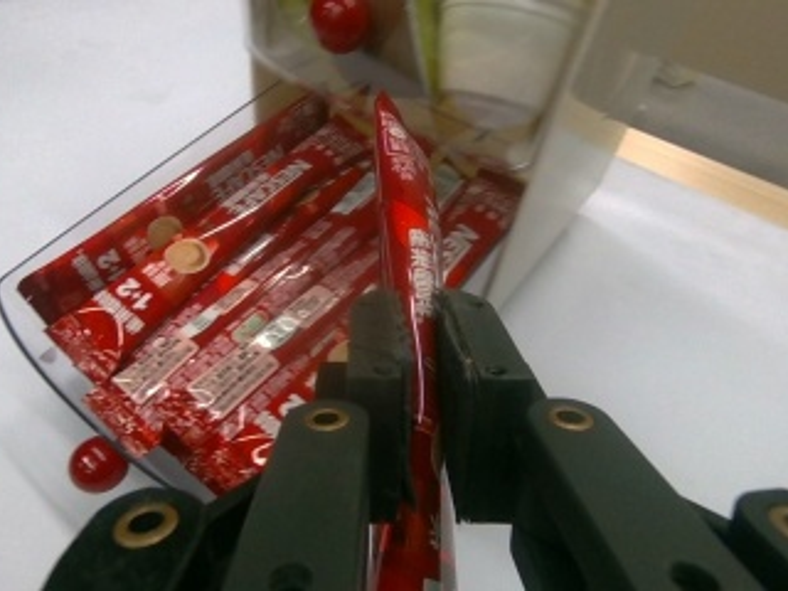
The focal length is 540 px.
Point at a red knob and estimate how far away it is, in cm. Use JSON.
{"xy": [97, 466], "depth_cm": 15.8}
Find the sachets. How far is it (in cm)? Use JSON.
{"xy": [217, 306], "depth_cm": 18.0}
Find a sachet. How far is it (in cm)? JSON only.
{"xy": [405, 235], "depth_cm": 12.2}
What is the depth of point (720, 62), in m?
1.289
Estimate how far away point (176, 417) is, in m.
0.158
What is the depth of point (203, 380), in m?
0.162
